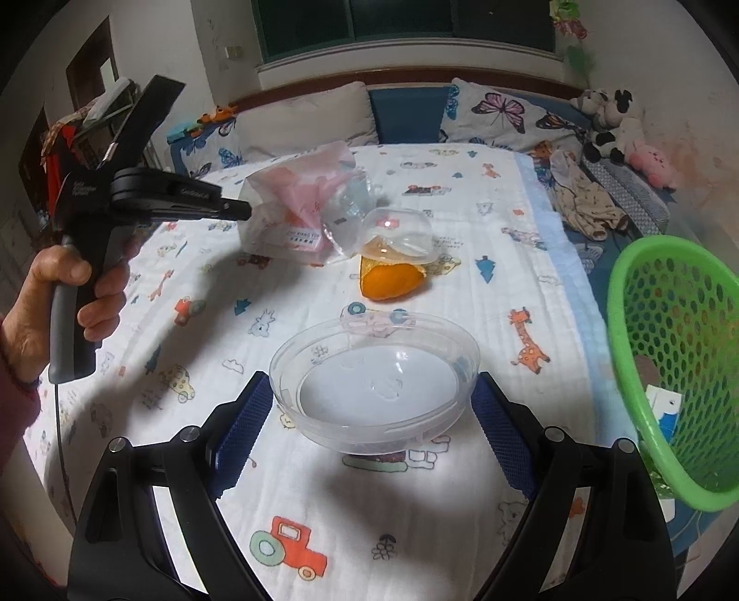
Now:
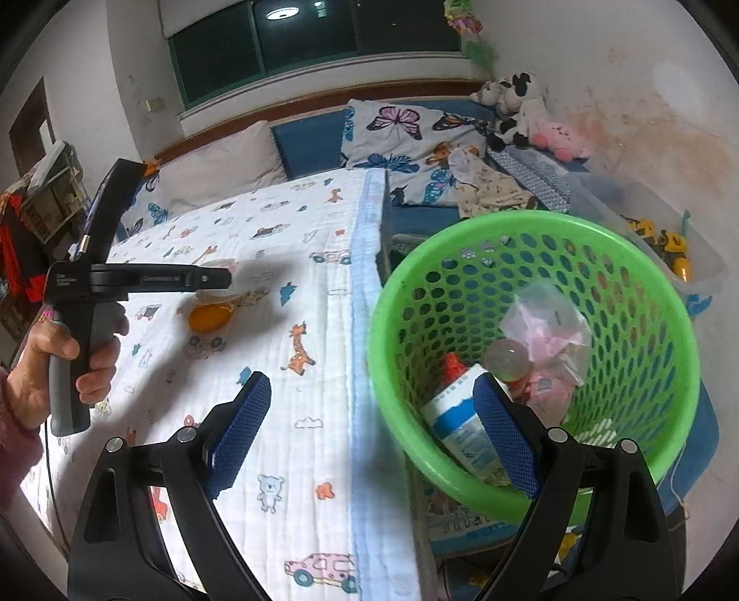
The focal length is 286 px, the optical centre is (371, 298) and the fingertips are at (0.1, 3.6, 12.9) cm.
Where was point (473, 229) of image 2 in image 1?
[657, 248]
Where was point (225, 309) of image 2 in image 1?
[417, 275]
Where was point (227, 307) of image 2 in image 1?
[420, 272]
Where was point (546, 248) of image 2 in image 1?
[692, 279]
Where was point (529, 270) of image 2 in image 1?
[673, 294]
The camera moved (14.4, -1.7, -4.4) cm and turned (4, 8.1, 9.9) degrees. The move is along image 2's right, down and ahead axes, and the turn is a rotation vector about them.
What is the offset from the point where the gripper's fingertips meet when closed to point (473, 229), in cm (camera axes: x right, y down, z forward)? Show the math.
In image 1: (657, 248)
Lens distortion: too large to triangulate
Depth ≈ 25.3 cm
Right of the camera ≈ 9.6 cm
Down from the camera ≈ -6.5 cm
Offset = (right, down, depth) - fingertips = (9.6, -6.5, 25.3) - (0.1, 3.6, 12.9) = (9.5, -10.1, 12.4) cm
Would closing now pinch that exact spot? no
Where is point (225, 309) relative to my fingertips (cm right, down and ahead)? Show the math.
In image 1: (417, 275)
Lens distortion: too large to triangulate
Depth ≈ 24.6 cm
Right of the camera ≈ -13.9 cm
Down from the camera ≈ 1.1 cm
Offset = (right, down, depth) - fingertips = (-13.9, 1.1, 24.6) - (0.1, 3.6, 12.9) = (-14.0, -2.5, 11.7) cm
Would closing now pinch that exact spot? no
